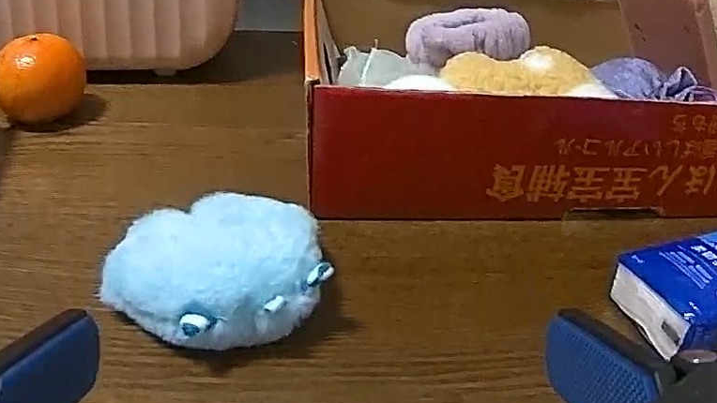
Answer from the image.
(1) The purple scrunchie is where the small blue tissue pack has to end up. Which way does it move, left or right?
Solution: left
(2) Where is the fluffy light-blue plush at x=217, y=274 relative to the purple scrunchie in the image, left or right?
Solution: left
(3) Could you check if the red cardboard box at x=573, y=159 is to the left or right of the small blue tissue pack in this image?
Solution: left
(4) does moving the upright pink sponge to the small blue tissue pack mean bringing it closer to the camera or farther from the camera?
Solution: closer
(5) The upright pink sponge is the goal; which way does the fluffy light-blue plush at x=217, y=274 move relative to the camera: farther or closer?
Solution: farther
